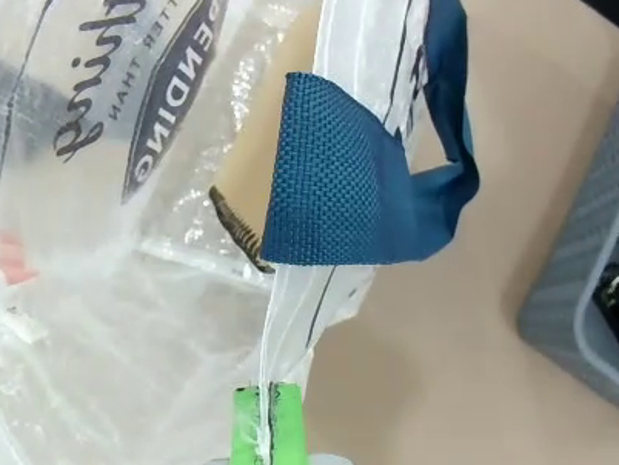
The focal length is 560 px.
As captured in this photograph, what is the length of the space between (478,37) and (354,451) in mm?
337

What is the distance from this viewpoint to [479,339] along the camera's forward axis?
39.2 centimetres

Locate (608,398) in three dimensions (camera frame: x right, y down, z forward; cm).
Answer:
(23.2, 11.9, 37.1)

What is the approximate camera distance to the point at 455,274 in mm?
399

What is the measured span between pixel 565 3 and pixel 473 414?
1.157 feet

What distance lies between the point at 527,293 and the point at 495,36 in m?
0.208

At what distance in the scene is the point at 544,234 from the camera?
40.2cm

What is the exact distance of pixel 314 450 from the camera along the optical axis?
0.383 m

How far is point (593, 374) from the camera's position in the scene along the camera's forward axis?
0.307 meters

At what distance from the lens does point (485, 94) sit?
1.374 ft

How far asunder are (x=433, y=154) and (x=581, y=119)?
0.134m

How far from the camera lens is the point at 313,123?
113mm

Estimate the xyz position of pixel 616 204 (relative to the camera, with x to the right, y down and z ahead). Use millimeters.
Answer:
(180, -20, 293)

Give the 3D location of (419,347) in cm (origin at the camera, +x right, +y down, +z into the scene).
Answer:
(8.0, 8.1, 39.2)

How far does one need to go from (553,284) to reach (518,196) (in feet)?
0.278

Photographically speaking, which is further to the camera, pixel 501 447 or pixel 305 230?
pixel 501 447

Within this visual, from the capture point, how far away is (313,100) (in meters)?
0.112

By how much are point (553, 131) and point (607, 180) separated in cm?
9.1

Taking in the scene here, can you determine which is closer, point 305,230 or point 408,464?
point 305,230

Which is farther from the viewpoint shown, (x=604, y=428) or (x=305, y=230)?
(x=604, y=428)

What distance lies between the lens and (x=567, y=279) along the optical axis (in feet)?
1.042
